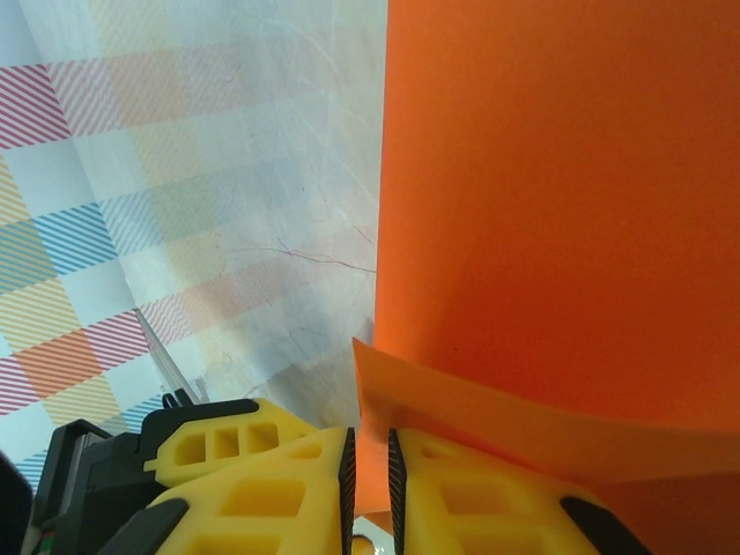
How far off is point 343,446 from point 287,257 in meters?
0.080

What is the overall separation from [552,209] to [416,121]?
0.089 ft

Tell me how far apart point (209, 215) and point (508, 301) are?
6.34 inches

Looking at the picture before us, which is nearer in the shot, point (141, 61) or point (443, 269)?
point (443, 269)

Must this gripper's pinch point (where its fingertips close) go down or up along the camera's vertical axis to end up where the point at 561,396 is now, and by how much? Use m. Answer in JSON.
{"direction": "up", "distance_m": 0.018}

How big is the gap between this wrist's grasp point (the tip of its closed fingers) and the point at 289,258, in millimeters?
72

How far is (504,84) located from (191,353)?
1.249 feet

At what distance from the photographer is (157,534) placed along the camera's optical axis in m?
0.055

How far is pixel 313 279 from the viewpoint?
13.7 cm

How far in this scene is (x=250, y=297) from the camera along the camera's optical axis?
7.70 inches

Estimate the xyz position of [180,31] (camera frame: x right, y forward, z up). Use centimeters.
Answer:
(-6.1, 15.0, 8.3)

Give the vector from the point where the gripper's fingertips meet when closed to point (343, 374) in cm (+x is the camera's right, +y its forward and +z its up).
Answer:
(-0.8, 5.2, 0.5)

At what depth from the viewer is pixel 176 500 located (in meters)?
0.063

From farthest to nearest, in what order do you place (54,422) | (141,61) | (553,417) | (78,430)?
1. (54,422)
2. (141,61)
3. (78,430)
4. (553,417)

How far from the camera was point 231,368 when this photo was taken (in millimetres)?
279

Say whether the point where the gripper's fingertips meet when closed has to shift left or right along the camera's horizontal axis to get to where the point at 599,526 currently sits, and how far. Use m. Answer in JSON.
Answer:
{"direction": "right", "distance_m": 0.027}

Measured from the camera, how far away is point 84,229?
2.034ft

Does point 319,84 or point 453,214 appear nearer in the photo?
point 453,214

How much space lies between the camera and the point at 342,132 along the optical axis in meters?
0.098

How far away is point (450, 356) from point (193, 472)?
0.103 m

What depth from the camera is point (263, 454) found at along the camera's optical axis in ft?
0.252

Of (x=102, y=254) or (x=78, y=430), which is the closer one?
(x=78, y=430)

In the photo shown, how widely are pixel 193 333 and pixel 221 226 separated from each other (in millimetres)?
179

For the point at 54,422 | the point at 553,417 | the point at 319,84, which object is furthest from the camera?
the point at 54,422

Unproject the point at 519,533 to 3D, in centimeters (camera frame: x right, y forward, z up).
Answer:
(1.9, 5.6, -3.1)

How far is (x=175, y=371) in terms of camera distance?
545mm

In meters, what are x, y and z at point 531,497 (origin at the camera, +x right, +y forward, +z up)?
(0.023, 0.062, -0.030)
